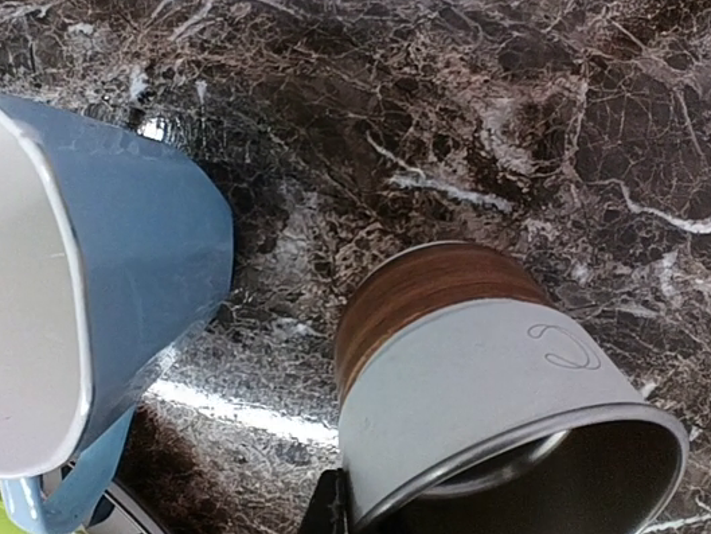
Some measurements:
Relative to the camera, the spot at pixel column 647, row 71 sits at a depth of 153 millimetres.
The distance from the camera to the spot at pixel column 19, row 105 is 67 millimetres.
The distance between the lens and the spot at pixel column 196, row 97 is 168 millimetres.
